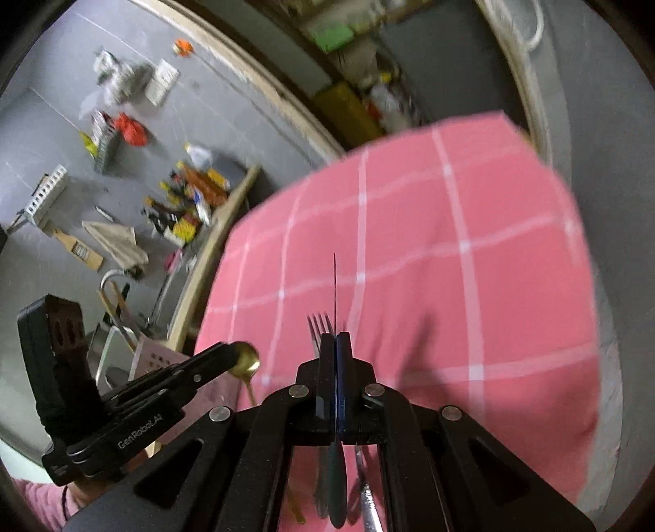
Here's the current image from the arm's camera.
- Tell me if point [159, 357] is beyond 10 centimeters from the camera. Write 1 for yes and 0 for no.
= 1
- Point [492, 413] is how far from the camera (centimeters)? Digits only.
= 10.4
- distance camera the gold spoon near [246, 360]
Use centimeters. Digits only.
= 16.3
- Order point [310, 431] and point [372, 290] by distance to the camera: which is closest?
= point [310, 431]
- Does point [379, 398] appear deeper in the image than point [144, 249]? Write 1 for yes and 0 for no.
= 0
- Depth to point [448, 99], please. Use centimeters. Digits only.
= 76.9
